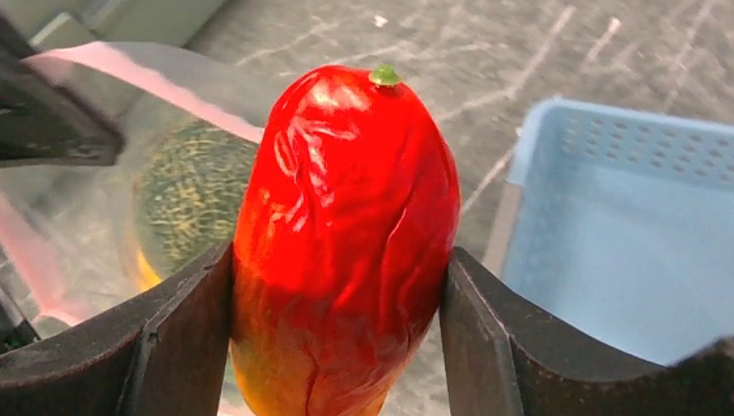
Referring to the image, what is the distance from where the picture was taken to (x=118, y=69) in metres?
0.207

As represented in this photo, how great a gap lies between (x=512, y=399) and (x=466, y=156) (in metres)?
0.401

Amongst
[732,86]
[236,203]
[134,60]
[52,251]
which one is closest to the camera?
[134,60]

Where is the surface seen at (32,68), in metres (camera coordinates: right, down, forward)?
(-0.122, -0.051, 0.203)

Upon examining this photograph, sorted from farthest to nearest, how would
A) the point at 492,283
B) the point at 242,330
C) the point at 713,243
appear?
the point at 713,243
the point at 242,330
the point at 492,283

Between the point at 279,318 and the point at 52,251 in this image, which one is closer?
the point at 279,318

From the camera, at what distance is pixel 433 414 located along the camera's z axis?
0.416 m

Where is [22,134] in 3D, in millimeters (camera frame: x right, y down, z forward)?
(-131, -28, 213)

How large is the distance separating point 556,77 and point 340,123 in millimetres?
398

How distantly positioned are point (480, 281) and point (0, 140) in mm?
194

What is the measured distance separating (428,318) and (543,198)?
304mm

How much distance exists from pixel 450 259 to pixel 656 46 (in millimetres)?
413

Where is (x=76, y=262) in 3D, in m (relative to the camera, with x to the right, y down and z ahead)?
(-0.133, 0.025, 0.258)

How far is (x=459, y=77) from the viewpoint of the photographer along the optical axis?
49.3 centimetres

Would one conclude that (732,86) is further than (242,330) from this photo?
Yes

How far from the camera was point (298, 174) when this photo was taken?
4.65 inches

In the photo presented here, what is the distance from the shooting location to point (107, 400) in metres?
0.073

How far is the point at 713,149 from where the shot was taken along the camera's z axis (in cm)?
36.1

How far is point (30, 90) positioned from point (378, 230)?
15.6cm

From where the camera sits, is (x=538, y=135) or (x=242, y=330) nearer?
(x=242, y=330)

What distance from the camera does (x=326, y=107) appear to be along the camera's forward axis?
0.119 m

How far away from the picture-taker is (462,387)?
0.119 meters

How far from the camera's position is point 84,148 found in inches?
8.76
